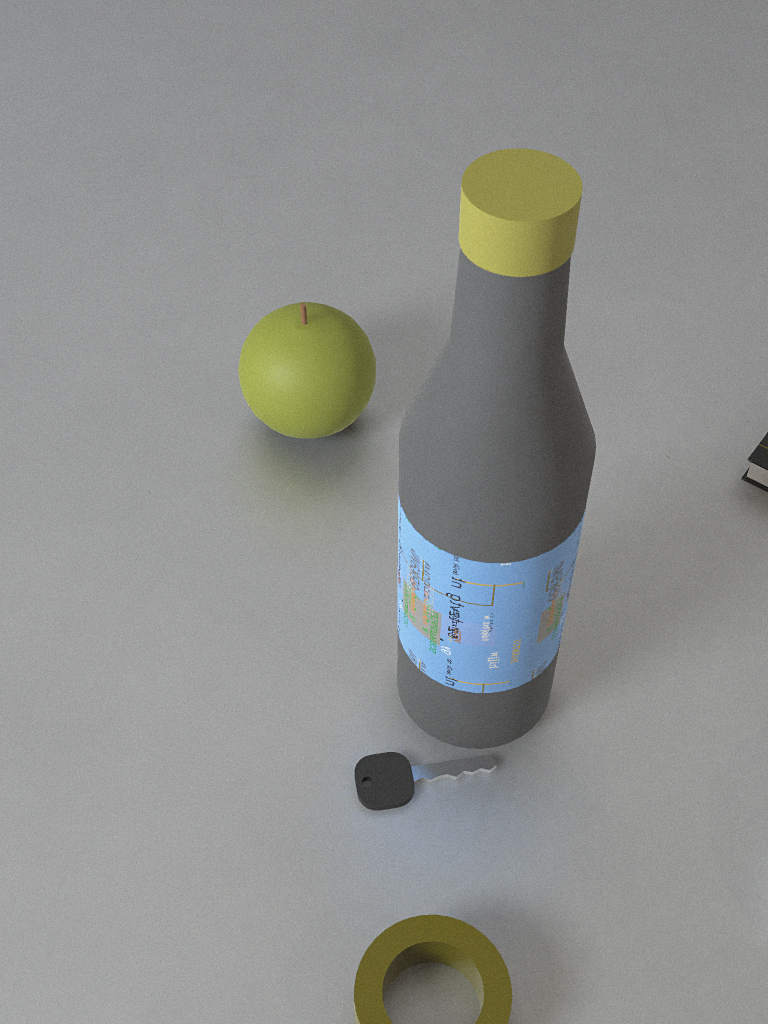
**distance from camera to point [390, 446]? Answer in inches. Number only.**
22.4

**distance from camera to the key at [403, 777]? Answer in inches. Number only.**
18.1

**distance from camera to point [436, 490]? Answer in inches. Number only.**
14.5

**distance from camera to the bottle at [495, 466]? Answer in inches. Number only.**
14.0

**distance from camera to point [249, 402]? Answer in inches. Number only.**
21.7

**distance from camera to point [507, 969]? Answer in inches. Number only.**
15.7

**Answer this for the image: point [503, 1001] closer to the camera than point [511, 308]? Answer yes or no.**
no

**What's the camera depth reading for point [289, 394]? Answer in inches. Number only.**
21.0

